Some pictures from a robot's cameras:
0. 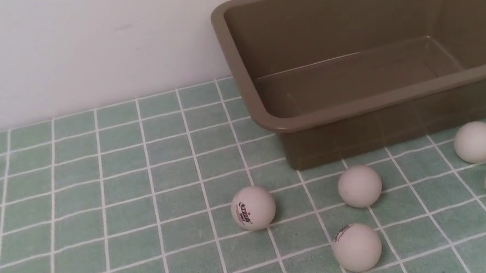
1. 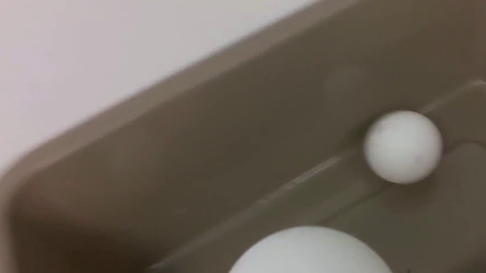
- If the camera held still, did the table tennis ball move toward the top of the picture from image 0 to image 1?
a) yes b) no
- a
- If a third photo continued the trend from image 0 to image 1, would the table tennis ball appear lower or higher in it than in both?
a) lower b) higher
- b
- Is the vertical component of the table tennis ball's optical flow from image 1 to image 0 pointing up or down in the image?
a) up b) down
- b
